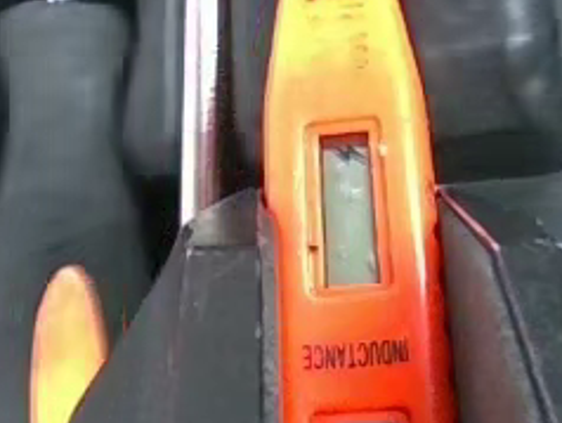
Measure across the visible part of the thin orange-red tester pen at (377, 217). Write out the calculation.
Real size ≈ 1.6 cm
Edges: (273, 221), (436, 215)
Size in the image = √((436 − 273)² + (221 − 215)²) = 163 px
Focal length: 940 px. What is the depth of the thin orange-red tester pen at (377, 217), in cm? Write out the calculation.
Distance = focal length × real size / size in the image = 940 × 1.6 / 163 = 9.2 cm
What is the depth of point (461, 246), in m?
0.086
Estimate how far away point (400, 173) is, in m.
0.092
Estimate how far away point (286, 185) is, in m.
0.094
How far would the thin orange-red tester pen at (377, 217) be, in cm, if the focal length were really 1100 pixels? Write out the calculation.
Distance = focal length × real size / size in the image = 1100 × 1.6 / 163 = 10.8 cm
